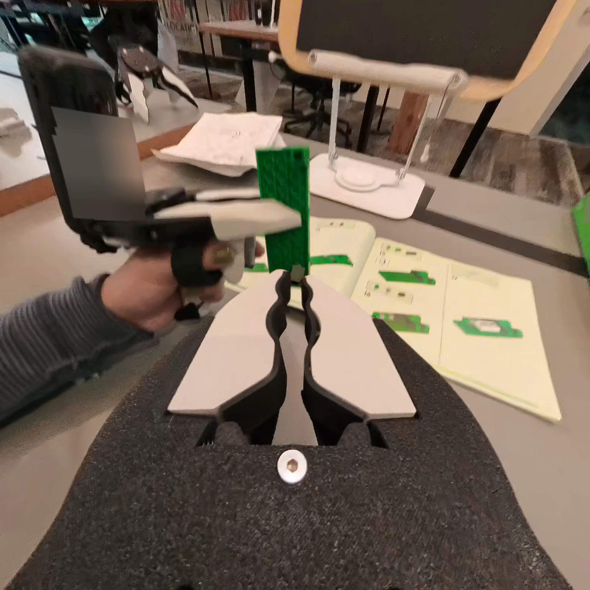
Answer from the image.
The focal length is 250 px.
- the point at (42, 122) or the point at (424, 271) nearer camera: the point at (42, 122)
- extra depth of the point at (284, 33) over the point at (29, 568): 0.321 m
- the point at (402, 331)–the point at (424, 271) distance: 0.105 m
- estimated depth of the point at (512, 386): 0.227 m
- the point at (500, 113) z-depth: 2.687 m
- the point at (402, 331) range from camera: 0.261 m
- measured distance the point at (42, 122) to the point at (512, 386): 0.402 m
